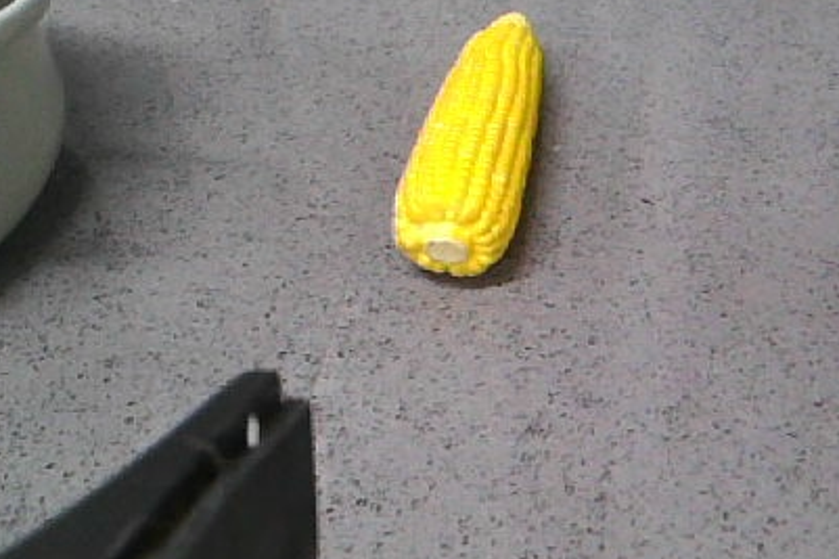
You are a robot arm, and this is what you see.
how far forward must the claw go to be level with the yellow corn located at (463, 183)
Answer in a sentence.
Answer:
The remaining forward travel before the fingers are even with the yellow corn located at (463, 183) is 27.9 centimeters.
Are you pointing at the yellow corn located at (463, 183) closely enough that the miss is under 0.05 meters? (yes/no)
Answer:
no
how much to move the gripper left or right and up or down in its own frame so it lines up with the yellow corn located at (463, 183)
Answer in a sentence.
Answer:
The sideways and vertical offset from the gripper's axis to the yellow corn located at (463, 183) is 4.8 centimeters left and 8.3 centimeters down.
